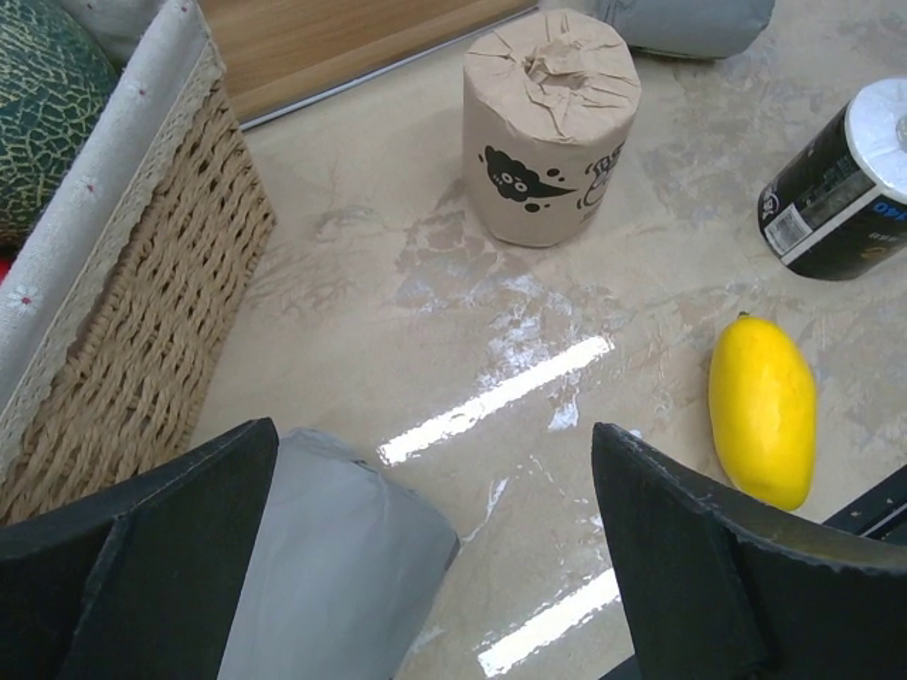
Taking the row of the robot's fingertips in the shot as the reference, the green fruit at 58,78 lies above it.
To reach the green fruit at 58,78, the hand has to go left.
